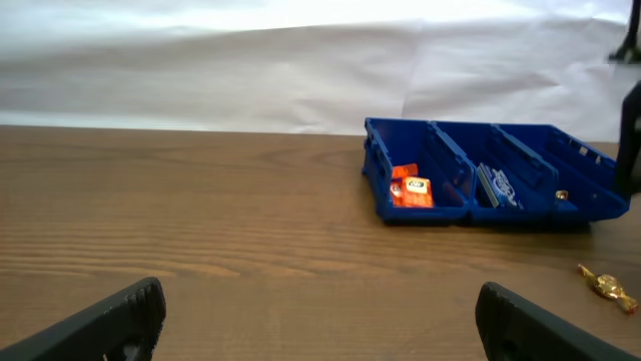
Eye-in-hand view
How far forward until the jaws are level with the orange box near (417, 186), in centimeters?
30.5 cm
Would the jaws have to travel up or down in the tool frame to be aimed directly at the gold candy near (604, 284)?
down
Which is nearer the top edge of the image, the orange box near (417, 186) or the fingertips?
the orange box near (417, 186)
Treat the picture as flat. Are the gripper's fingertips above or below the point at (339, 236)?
below
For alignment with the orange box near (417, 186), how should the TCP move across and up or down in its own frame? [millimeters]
112 mm to the right, 116 mm down
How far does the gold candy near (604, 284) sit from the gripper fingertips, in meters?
0.368 m
